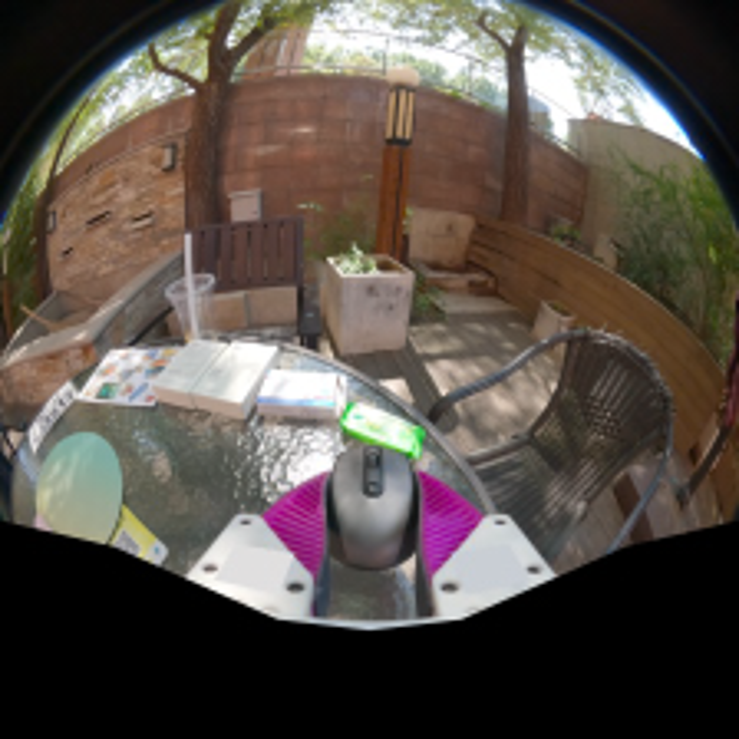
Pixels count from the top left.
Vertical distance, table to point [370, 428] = 0.017 metres
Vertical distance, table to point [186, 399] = 0.015 metres
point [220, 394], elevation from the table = 0.026 metres
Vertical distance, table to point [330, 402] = 0.017 metres
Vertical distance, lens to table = 0.249 metres
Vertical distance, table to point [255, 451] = 0.000 metres
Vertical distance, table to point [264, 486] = 0.000 metres
